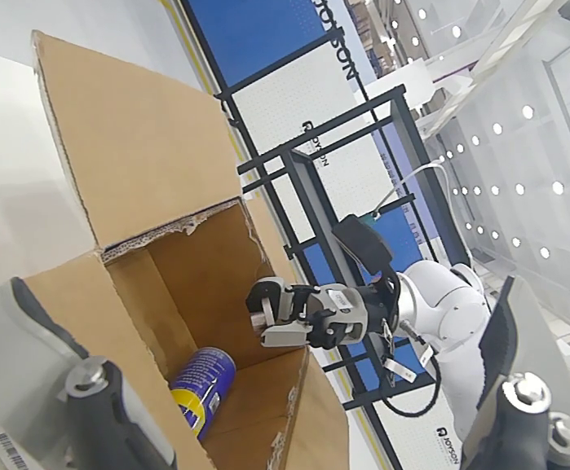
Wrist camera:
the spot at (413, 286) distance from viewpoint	45.3 cm
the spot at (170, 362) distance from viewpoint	48.8 cm
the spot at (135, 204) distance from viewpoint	25.7 cm
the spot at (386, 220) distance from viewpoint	315.1 cm
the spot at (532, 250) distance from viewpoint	608.3 cm
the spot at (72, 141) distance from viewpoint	22.2 cm
